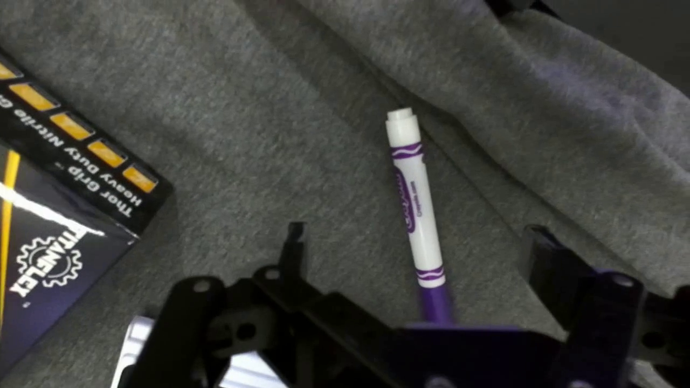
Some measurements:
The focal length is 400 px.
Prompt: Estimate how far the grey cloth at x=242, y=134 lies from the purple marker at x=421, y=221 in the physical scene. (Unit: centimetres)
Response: Roughly 10.1 centimetres in a straight line.

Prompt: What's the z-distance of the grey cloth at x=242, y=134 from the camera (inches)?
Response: Maybe 7.8 inches.

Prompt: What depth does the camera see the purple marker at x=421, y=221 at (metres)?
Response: Depth: 0.203 metres.

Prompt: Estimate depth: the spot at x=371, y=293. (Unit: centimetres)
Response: 22.0 centimetres.

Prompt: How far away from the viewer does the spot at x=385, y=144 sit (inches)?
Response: Its depth is about 7.9 inches.

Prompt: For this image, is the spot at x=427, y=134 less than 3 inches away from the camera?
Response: no

